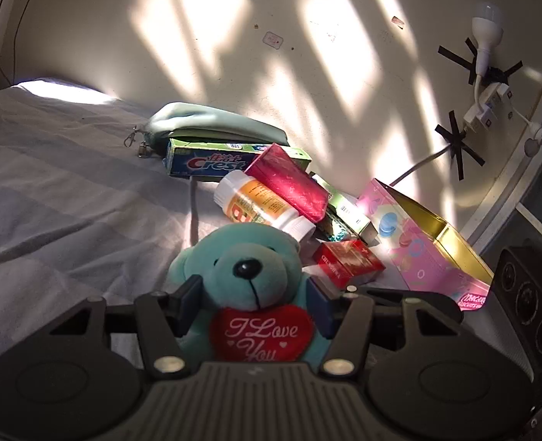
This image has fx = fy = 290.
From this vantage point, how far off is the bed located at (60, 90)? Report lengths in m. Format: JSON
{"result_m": 0.367}
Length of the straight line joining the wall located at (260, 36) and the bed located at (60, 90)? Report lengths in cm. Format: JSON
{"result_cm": 37.4}
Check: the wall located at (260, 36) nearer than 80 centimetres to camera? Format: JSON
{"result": true}
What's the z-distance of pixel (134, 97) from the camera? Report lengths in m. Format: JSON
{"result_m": 0.473}
